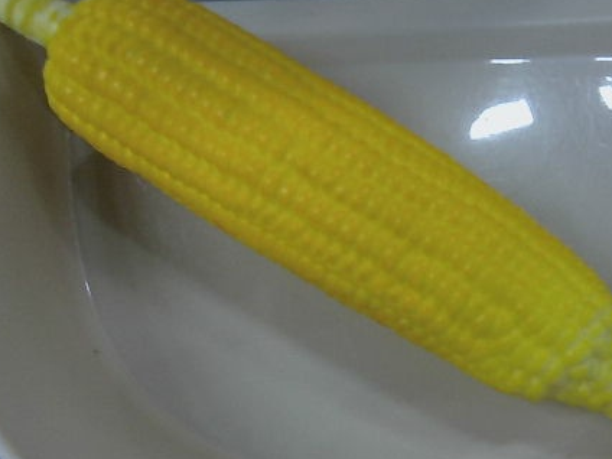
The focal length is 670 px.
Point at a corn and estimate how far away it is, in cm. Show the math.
Pixel: (191, 101)
Endpoints: (302, 276), (394, 123)
Span in pixels = sqrt((394 - 302)^2 + (276 - 123)^2) = 179 px
Actual span ≈ 4.4 cm
Distance from the camera = focal length * actual span / span in pixels = 670 * 4.4 / 179 = 16.5 cm
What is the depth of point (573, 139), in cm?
19.9
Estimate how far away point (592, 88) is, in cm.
19.9
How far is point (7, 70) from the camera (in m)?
0.19
